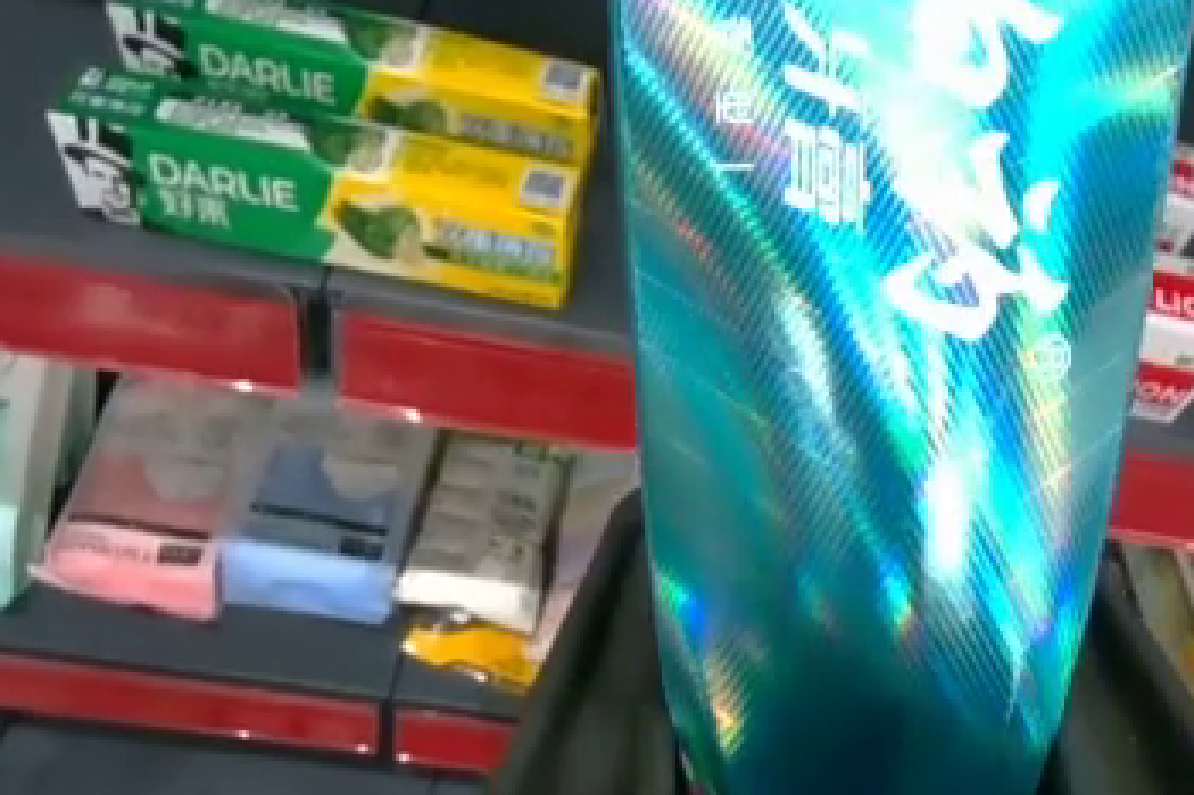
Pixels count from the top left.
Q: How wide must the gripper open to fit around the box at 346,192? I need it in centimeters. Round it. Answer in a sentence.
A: Width-wise, the box at 346,192 comes in at 5cm.
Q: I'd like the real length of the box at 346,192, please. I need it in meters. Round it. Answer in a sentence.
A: Taking its longest dimension, the box at 346,192 measures about 0.19m.
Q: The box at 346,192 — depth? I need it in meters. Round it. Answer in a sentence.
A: Along the camera's viewing axis, the box at 346,192 is 0.42m out.
